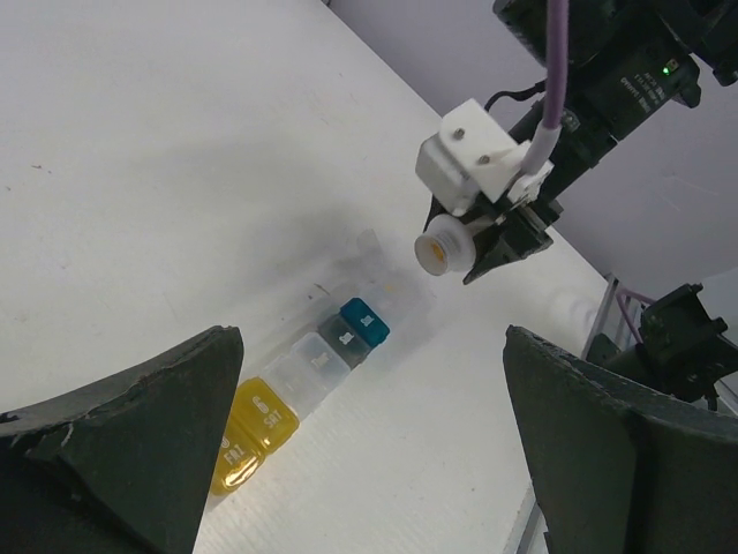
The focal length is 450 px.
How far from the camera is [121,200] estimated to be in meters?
0.324

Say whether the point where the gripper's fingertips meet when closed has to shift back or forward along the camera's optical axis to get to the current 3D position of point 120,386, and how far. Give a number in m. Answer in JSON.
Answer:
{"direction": "back", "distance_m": 0.058}

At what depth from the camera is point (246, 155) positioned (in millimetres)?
429

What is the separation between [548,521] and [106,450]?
10.0 centimetres

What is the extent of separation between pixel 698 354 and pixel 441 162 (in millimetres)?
349

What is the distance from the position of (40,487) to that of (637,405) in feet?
0.317

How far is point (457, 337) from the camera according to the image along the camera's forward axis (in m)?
0.432

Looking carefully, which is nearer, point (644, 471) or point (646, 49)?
point (644, 471)

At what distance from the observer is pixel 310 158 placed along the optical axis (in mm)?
484

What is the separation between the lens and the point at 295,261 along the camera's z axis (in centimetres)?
37.9

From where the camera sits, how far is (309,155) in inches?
19.11

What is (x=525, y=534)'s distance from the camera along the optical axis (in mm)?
337

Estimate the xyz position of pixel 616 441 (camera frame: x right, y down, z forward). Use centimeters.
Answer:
(4.4, 2.8, 7.9)

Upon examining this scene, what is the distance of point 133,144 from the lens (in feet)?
1.190

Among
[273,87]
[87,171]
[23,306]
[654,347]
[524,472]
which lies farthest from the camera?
[273,87]

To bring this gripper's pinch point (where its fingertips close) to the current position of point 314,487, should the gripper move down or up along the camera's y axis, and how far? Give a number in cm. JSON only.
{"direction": "down", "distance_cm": 10.7}

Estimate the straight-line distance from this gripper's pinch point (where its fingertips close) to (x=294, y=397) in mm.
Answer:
143

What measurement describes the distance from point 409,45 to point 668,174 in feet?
1.546

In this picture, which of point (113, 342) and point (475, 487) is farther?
point (475, 487)

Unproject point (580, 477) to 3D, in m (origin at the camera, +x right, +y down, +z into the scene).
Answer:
(0.044, 0.041, 0.093)

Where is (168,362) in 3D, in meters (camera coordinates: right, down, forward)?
(-0.047, 0.019, 0.105)

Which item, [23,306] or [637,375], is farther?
[637,375]

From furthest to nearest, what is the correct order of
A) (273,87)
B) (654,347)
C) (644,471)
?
(273,87), (654,347), (644,471)

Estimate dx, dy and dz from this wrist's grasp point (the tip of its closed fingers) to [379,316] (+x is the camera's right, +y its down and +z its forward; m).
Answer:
(0.009, 0.012, 0.242)

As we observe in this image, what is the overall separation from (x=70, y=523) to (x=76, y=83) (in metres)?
0.412

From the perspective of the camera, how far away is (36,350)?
238mm

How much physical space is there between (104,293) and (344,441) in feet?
0.587
